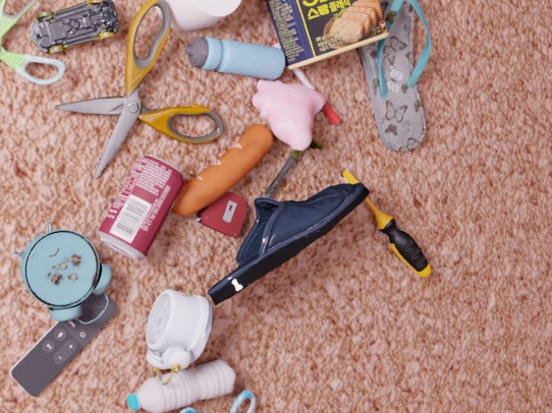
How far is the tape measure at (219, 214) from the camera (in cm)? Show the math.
Edge pixels: (197, 214), (241, 232)
True size parallel to the image plane ≈ 5.9 cm
Apparent size = √((241 − 197)² + (232 − 214)²) = 48 px
Focal length ≈ 930 px
Distance from the camera = focal length × true size ÷ apparent size = 930 × 5.9 ÷ 48 = 114.3 cm
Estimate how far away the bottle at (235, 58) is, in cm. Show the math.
Edge pixels: (185, 49), (285, 65)
True size parallel to the image plane ≈ 12.4 cm
Apparent size = √((285 − 185)² + (65 − 49)²) = 101 px
Distance from the camera = focal length × true size ÷ apparent size = 930 × 12.4 ÷ 101 = 114.2 cm
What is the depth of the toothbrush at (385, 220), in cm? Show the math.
Edge pixels: (342, 174), (430, 274)
True size parallel to the image plane ≈ 18.1 cm
Apparent size = √((430 − 342)² + (274 − 174)²) = 133 px
Distance from the camera = focal length × true size ÷ apparent size = 930 × 18.1 ÷ 133 = 126.6 cm
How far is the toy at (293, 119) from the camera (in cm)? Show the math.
Edge pixels: (251, 98), (313, 121)
True size parallel to the image plane ≈ 8.2 cm
Apparent size = √((313 − 251)² + (121 − 98)²) = 66 px
Distance from the camera = focal length × true size ÷ apparent size = 930 × 8.2 ÷ 66 = 115.5 cm
